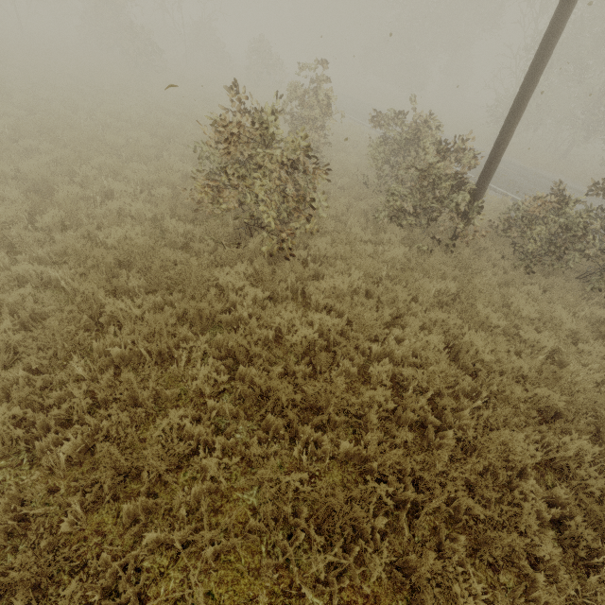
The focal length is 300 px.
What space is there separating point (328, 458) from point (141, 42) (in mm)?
26970

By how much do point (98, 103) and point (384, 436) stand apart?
16.8 m

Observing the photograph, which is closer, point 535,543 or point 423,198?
point 535,543

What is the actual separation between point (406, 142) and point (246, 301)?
758 cm

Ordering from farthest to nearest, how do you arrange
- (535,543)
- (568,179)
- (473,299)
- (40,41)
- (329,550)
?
(40,41) > (568,179) > (473,299) > (535,543) > (329,550)

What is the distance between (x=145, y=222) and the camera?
6863mm

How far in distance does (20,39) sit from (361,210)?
26.5m

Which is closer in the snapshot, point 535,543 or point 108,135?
point 535,543

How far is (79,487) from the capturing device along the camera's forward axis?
312 centimetres

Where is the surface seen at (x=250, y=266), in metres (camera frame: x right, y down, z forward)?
(-1.05, -0.73, 6.05)

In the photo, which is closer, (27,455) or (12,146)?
(27,455)

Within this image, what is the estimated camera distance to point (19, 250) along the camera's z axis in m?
5.09

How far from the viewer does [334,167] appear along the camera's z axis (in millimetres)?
11008

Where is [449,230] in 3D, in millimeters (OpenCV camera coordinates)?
(4320, -2125, 8891)

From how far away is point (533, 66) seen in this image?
551 cm

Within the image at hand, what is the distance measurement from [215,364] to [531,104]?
27.1 m

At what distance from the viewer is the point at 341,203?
8.27 meters

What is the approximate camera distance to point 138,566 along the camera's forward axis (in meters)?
2.76

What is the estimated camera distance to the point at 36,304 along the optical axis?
4.46m

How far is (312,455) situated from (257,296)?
2696mm

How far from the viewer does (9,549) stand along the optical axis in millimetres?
2701

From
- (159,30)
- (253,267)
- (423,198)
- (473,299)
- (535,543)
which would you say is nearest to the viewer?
(535,543)
